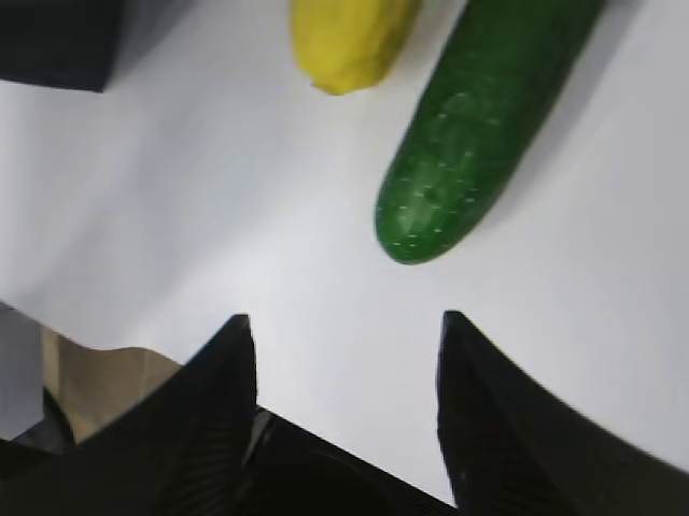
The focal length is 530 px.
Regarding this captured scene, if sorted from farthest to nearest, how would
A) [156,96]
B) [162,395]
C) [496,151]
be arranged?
[156,96] → [496,151] → [162,395]

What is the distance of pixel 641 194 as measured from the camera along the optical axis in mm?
203

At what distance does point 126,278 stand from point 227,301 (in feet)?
0.274

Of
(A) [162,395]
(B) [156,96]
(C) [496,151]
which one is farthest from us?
(B) [156,96]

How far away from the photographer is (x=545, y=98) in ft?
0.600

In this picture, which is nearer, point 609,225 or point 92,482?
point 92,482

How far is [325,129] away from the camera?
257 mm

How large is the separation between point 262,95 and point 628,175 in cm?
17.1

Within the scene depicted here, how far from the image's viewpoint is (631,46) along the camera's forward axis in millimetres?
192

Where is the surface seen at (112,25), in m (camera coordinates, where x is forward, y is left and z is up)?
(0.296, 0.130, 0.119)

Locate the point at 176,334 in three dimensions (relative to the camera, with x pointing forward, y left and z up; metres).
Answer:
(0.341, 0.110, -0.062)

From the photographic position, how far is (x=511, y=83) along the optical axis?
0.586 ft

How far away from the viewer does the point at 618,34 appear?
0.633 feet

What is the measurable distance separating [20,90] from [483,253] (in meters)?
0.319

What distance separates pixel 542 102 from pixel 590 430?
0.444 ft

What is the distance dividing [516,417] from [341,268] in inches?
7.74

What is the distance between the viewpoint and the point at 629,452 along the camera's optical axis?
6.9 centimetres

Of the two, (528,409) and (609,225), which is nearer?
(528,409)

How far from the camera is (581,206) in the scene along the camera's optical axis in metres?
0.213

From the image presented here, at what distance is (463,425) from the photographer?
0.097m

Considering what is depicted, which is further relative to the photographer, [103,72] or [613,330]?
[103,72]

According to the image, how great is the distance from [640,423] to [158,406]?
21.7 cm

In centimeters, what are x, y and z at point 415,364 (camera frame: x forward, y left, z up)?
(26.7, -3.5, -6.4)
